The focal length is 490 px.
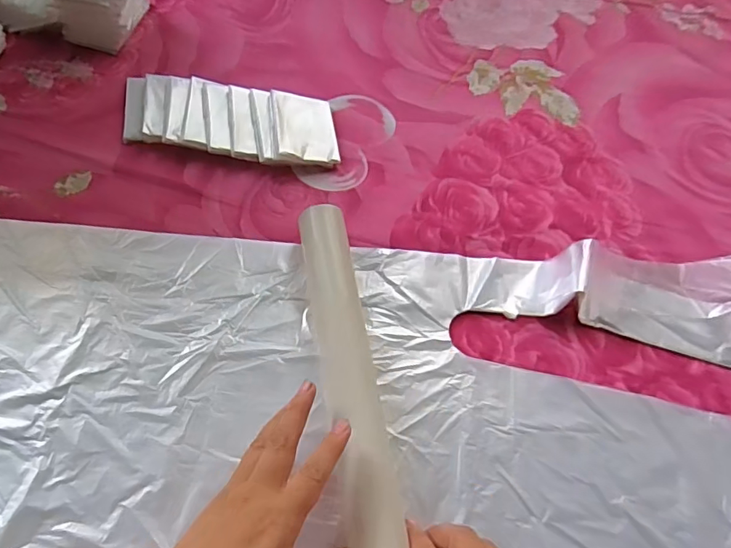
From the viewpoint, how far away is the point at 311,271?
40.1 centimetres

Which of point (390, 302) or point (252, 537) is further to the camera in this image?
point (390, 302)

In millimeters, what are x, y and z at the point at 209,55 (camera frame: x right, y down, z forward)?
(-172, -239, 533)

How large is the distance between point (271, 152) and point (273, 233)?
3.20 inches

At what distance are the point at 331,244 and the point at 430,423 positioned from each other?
0.161m

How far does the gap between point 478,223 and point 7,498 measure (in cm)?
43.6

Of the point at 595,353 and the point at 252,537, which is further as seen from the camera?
the point at 595,353

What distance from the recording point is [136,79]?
0.485 m

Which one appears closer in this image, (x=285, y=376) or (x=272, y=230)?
(x=285, y=376)

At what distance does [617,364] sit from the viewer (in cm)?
43.1

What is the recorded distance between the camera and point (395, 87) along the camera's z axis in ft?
1.795

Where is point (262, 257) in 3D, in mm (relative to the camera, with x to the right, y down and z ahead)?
(-92, -14, 426)

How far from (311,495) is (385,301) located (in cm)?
18.4

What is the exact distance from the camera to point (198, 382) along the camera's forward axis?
36.5cm

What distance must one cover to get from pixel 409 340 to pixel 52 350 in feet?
0.937

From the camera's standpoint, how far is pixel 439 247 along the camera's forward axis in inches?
18.07

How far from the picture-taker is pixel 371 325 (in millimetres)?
413

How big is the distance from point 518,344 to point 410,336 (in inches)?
3.58

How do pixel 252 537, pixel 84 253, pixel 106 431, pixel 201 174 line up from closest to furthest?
pixel 252 537
pixel 106 431
pixel 84 253
pixel 201 174

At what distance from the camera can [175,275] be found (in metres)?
0.404

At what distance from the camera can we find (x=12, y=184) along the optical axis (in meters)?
0.422

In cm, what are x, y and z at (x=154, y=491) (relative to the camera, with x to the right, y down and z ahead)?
(-14.9, 15.4, 32.4)

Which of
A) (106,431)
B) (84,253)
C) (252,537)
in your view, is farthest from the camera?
(84,253)
